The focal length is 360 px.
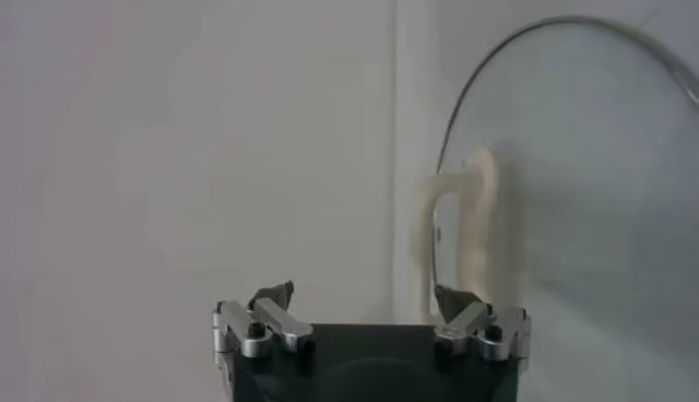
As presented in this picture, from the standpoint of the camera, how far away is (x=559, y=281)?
19.6 centimetres

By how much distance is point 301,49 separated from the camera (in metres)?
0.56

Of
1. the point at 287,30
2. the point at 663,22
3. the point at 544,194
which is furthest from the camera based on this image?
the point at 287,30

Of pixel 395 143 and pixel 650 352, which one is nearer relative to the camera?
pixel 650 352

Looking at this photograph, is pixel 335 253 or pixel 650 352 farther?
pixel 335 253

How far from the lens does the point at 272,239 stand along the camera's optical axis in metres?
0.60

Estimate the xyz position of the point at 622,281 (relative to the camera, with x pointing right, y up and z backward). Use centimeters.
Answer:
(12.1, -3.5, -15.9)

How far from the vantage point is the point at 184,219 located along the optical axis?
1.923 ft

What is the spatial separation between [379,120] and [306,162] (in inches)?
5.30

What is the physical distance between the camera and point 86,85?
55.1cm

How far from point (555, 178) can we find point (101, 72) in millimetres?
639

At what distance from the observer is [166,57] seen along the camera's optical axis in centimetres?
55.2

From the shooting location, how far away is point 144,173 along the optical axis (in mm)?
573

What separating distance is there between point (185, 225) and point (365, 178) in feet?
1.00

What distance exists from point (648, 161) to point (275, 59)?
521 mm

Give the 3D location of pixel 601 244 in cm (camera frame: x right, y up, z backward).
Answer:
(11.9, -2.0, -16.9)

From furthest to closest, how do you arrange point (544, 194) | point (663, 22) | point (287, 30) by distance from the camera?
point (287, 30)
point (544, 194)
point (663, 22)

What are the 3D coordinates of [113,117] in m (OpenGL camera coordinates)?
(-0.375, 0.134, -0.560)

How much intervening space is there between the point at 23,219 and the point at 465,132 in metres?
0.69

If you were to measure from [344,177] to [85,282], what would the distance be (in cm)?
46.7

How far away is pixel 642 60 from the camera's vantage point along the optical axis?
147 mm

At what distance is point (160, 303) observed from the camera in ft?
1.98

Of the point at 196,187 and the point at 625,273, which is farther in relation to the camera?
the point at 196,187
